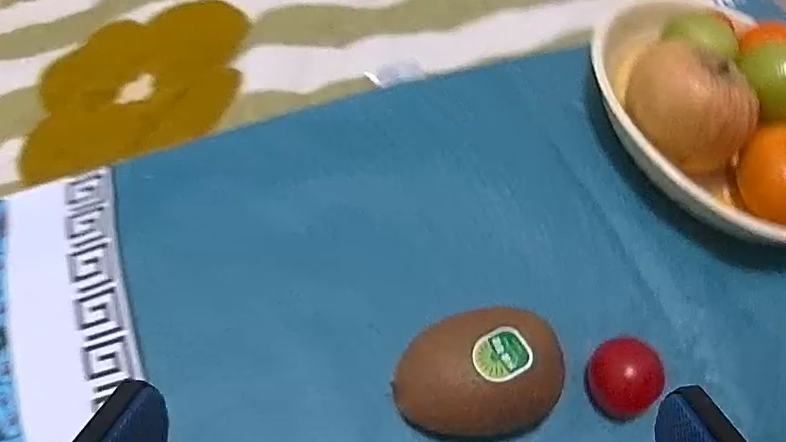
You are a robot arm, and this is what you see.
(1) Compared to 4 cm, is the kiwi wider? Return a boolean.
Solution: true
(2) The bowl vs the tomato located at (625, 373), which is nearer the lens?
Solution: That would be the tomato.
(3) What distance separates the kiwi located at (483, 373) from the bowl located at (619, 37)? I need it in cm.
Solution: About 23.8 cm.
